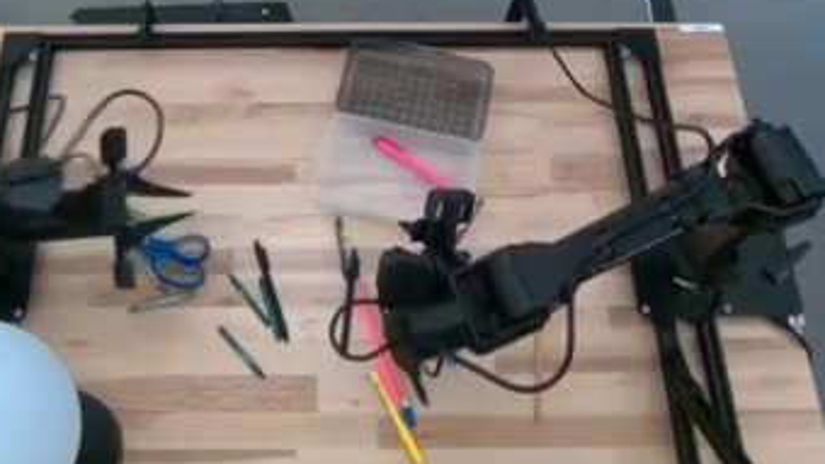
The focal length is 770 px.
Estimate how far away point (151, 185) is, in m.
0.902
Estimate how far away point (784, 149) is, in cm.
66.6
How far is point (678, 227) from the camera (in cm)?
65.2
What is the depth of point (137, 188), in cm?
88.6
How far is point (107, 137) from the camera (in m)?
0.883
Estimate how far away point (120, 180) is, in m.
0.888
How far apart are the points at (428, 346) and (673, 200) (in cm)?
25.7
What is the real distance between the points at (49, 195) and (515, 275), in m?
0.463
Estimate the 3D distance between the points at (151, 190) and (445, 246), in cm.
34.3
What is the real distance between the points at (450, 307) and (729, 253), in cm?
36.1
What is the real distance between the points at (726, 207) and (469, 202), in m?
0.269
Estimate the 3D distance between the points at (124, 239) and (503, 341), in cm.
42.7
